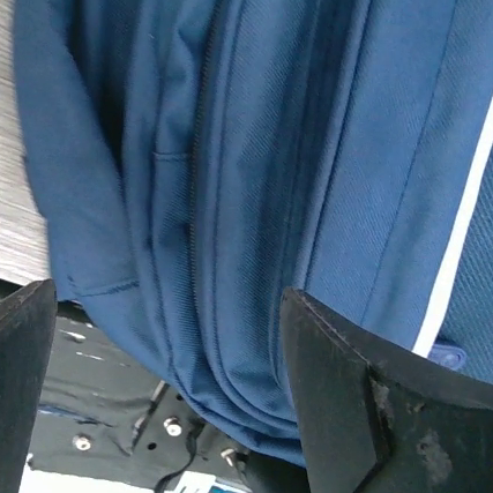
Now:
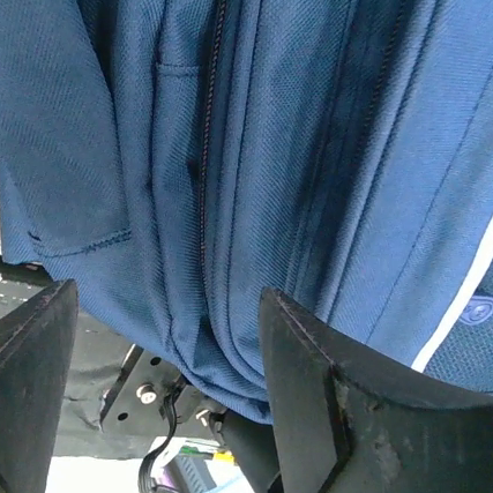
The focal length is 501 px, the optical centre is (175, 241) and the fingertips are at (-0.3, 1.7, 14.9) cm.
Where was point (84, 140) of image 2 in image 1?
[102, 208]
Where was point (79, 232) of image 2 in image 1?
[101, 276]
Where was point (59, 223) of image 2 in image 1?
[87, 268]
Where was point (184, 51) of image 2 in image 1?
[173, 143]
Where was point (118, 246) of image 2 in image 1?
[132, 288]
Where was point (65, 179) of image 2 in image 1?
[90, 235]
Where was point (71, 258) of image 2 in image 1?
[99, 297]
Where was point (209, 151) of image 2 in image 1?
[195, 214]
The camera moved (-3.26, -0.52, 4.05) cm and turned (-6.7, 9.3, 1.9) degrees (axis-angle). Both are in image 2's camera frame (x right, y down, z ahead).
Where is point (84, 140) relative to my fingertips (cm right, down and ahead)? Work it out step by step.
Match in image 1: (102, 208)
Lens distortion: small
With the camera's turn undone = (102, 208) rotated by (6.7, -9.3, -1.9) degrees = (12, 150)
Disparity in x = 12 − 84 = -72 px
Pixels from centre = 12 − 175 = -163 px
Depth = (focal length × move right − pixels from centre × move ahead) ÷ disparity = (501 × (-3.26) − (-163) × 4.05) ÷ (-72) = (-1633.26 − (-660.15)) ÷ (-72) = -973.11 ÷ (-72) = 13.5 cm
Right of the camera = (x − centre x) × depth ÷ focal length = (84 − 175) × 13.5 ÷ 501 = -2.5 cm
Down from the camera = (y − centre y) × depth ÷ focal length = (140 − 241) × 13.5 ÷ 501 = -2.7 cm
Offset = (right, down, depth) − fingertips = (-2.5, -2.7, 13.5) − (-0.3, 1.7, 14.9) = (-2.2, -4.4, -1.4) cm
Would closing now pinch that exact spot? no
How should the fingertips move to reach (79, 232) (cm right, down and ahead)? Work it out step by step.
Match in image 1: (101, 276)
Lens distortion: small
With the camera's turn undone = (101, 276) rotated by (6.7, -9.3, -1.9) degrees = (15, 221)
Disparity in x = 15 − 79 = -64 px
Pixels from centre = 15 − 175 = -160 px
Depth = (focal length × move right − pixels from centre × move ahead) ÷ disparity = (501 × (-3.26) − (-160) × 4.05) ÷ (-64) = (-1633.26 − (-648)) ÷ (-64) = -985.26 ÷ (-64) = 15.4 cm
Right of the camera = (x − centre x) × depth ÷ focal length = (79 − 175) × 15.4 ÷ 501 = -3.0 cm
Down from the camera = (y − centre y) × depth ÷ focal length = (232 − 241) × 15.4 ÷ 501 = -0.3 cm
Offset = (right, down, depth) − fingertips = (-3.0, -0.3, 15.4) − (-0.3, 1.7, 14.9) = (-2.7, -2.0, 0.5) cm
Would closing now pinch that exact spot? no
